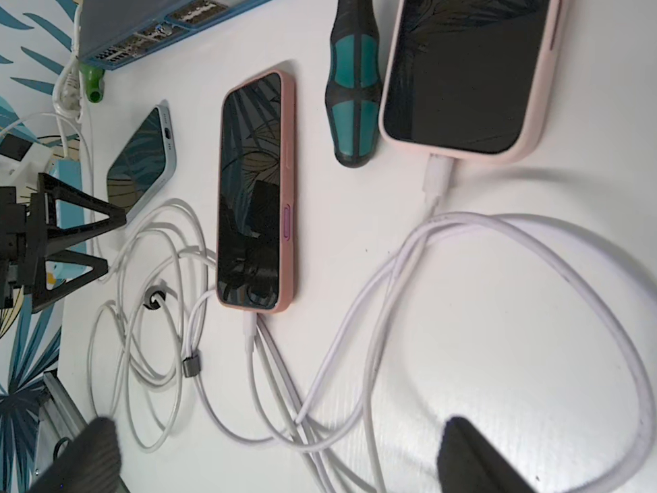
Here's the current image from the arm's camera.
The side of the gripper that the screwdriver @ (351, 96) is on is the right.
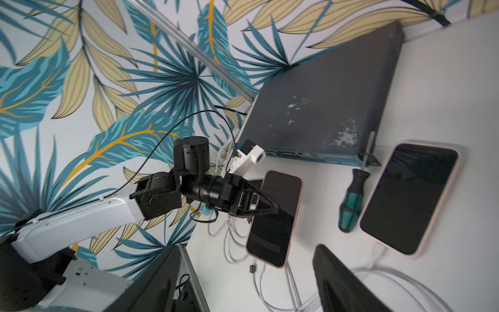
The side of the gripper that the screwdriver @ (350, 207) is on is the right.
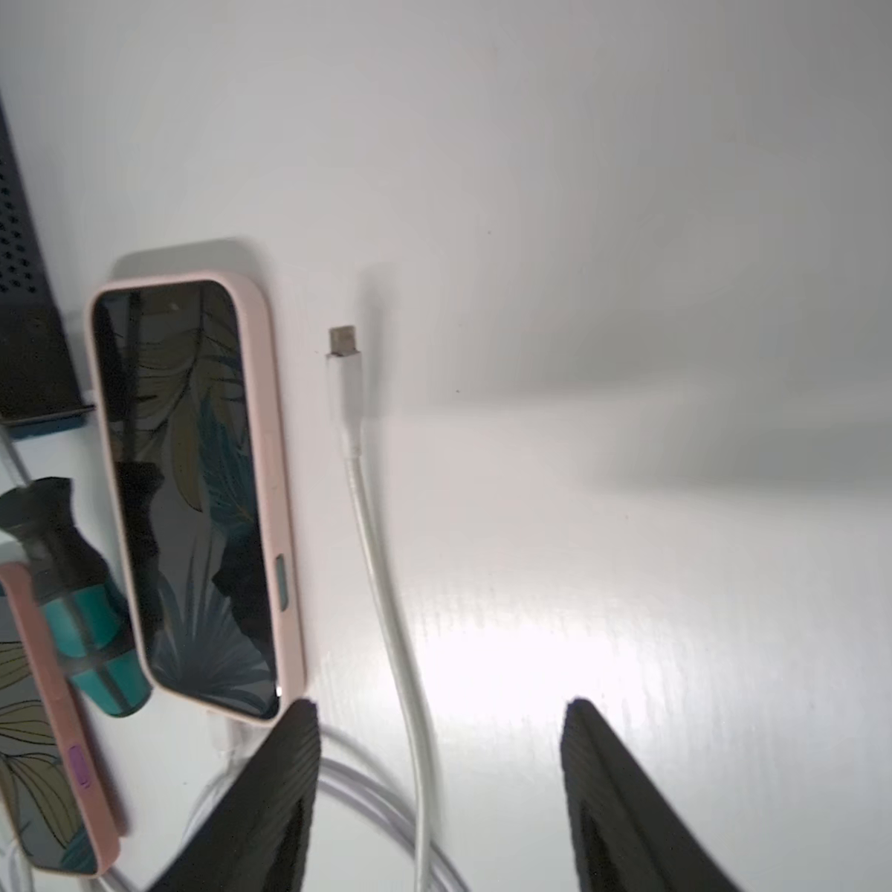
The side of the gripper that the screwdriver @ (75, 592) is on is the left.
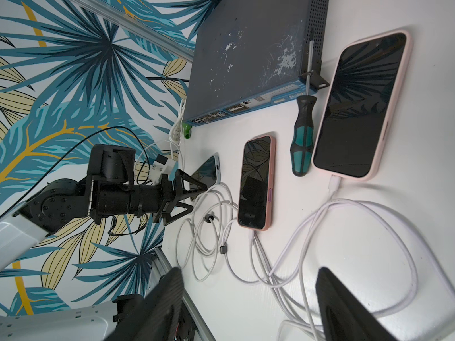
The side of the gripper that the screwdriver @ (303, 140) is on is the right.
